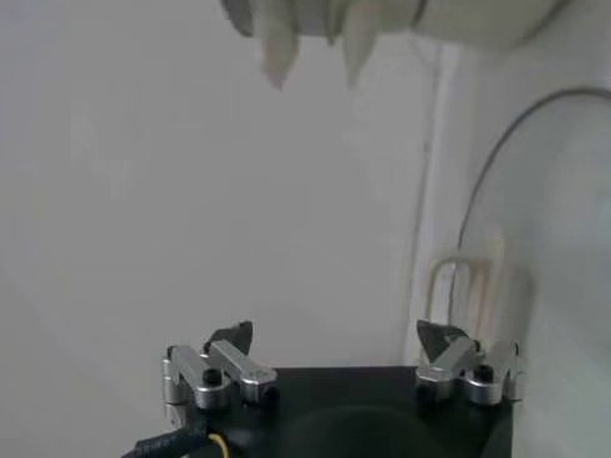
Query: How far off is the point at (427, 158) from the point at (96, 436) (centimeters)? Don't use digits.
Result: Seventy-three centimetres.
Query: How far away from the viewer does the point at (259, 35) sit (centimeters)? Don't use digits.
Result: Twenty-seven centimetres.
Query: The point at (427, 158) and the point at (96, 436): how much farther off is the second one (centimeters)? Don't use digits.
Result: Twelve centimetres.
Query: Along the viewing direction, how far away is the point at (36, 322) (centimeters)? Don't use digits.
Result: Seventy centimetres.
Query: I need to know: is the point at (472, 136) nearer the camera than the point at (106, 270) is? Reply YES or NO.
Result: YES.
